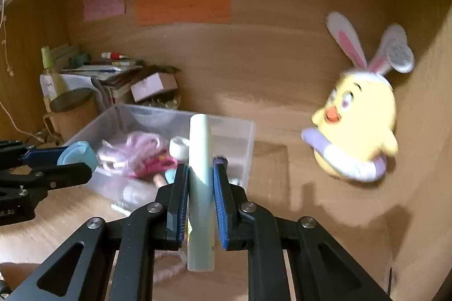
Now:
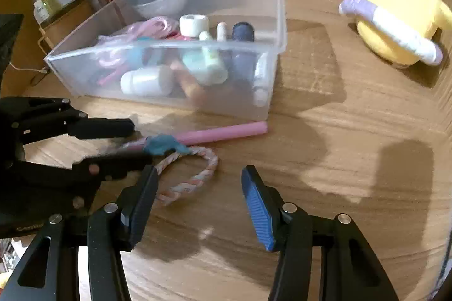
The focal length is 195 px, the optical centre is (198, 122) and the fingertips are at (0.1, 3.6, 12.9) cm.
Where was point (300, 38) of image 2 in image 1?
[264, 163]
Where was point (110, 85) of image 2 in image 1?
[112, 190]
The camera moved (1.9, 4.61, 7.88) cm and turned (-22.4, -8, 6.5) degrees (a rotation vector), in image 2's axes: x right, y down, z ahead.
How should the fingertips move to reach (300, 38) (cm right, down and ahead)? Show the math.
In image 1: (264, 163)
Lens distortion: too large to triangulate
Estimated depth ≈ 21.5 cm
Right of the camera ≈ 13.6 cm
Down from the camera ≈ -11.2 cm
Offset = (right, down, depth) - fingertips = (13.6, -11.2, 21.5) - (0.1, 3.6, 12.9) = (13.5, -14.8, 8.6) cm
Is that point where the fingertips would close? no
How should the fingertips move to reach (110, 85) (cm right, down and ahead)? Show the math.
In image 1: (112, 190)
Lens distortion: too large to triangulate
Estimated depth ≈ 19.0 cm
Right of the camera ≈ -9.3 cm
Down from the camera ≈ -3.9 cm
Offset = (right, down, depth) - fingertips = (-9.3, -3.9, 19.0) - (0.1, 3.6, 12.9) = (-9.4, -7.5, 6.1) cm
Is that point where the fingertips would close? no
